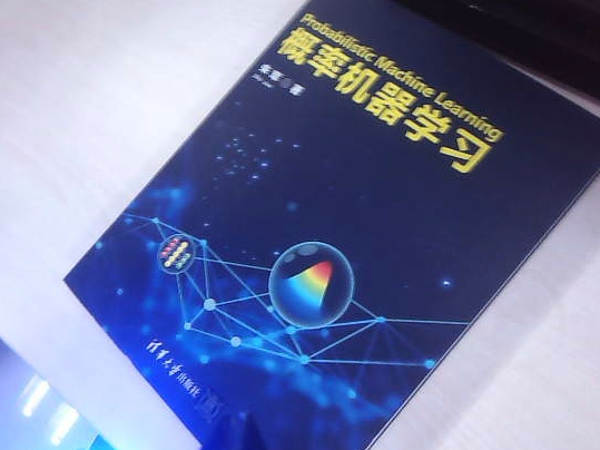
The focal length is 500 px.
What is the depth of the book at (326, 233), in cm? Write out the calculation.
True size ≈ 26.4 cm
Endpoints: (175, 411), (482, 51)
Size in the image = √((482 - 175)² + (411 - 51)²) = 473 px
Depth = focal length · true size / size in the image = 500 · 26.4 / 473 = 27.9 cm
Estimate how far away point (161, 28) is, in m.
0.369
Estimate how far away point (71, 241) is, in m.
0.339
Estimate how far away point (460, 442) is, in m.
0.255
